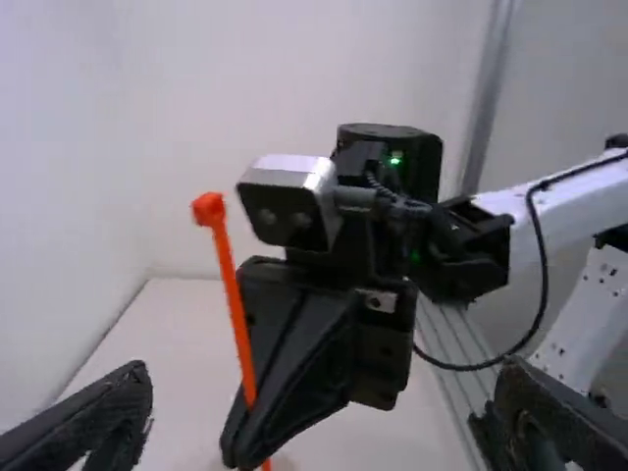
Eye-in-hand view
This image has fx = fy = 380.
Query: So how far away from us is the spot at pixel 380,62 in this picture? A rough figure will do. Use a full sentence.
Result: From where the picture was taken, the spot at pixel 380,62 is about 829 millimeters away.
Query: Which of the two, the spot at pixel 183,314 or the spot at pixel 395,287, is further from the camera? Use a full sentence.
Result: Ranking the spot at pixel 183,314 and the spot at pixel 395,287 by depth, the farther comes out as the spot at pixel 183,314.
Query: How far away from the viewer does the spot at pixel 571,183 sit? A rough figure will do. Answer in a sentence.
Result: The distance between the camera and the spot at pixel 571,183 comes out to 340 millimeters.
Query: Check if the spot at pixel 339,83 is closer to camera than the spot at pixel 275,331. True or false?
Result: False
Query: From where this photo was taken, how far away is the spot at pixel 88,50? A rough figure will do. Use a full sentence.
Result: The depth at the spot at pixel 88,50 is 718 millimeters.
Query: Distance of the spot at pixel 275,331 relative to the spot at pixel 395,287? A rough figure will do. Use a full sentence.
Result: The real-world distance between the spot at pixel 395,287 and the spot at pixel 275,331 is approximately 66 millimeters.
